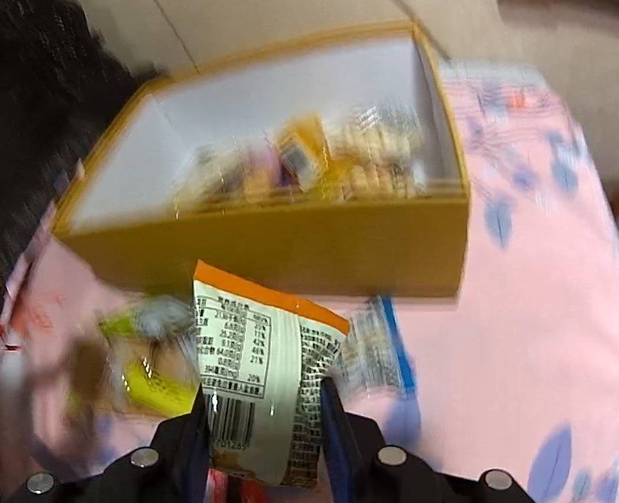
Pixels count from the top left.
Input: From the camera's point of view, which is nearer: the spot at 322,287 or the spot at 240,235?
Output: the spot at 240,235
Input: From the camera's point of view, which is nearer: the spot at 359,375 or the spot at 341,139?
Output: the spot at 359,375
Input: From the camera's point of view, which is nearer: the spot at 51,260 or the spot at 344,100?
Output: the spot at 344,100
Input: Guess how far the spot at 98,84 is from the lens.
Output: 47.3 cm
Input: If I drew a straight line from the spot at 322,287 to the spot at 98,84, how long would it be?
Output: 50.7 cm
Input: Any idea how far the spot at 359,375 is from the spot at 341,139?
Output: 21.3 cm
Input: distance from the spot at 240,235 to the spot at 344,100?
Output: 23.4 cm
